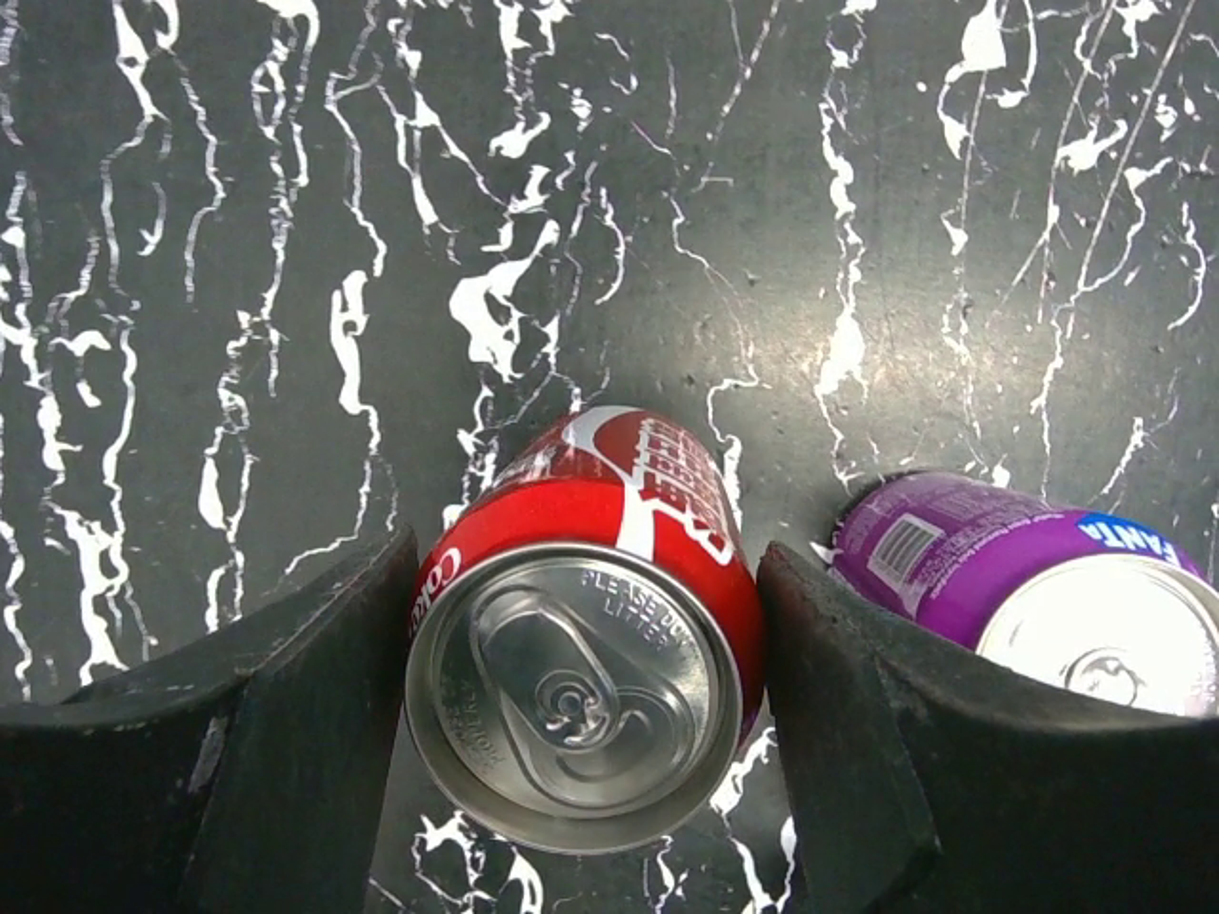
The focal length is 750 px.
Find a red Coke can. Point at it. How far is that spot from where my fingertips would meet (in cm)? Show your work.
Where the fingertips would meet: at (586, 557), depth ≈ 14.9 cm
Red Coke can: at (568, 547), depth ≈ 11.4 cm
Forward = object depth − fingertip depth = 11.4 − 14.9 = -3.5 cm
Right of the fingertips ≈ -0.2 cm
Down from the fingertips ≈ -0.6 cm
Total distance = √(forward² + right² + down²) = √((-3.5)² + (-0.2)² + (-0.6)²) = 3.6 cm
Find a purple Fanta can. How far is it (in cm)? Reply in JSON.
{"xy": [1073, 598], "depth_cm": 14.3}
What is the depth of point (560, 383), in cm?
26.8
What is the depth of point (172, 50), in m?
0.275
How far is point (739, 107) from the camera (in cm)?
25.2
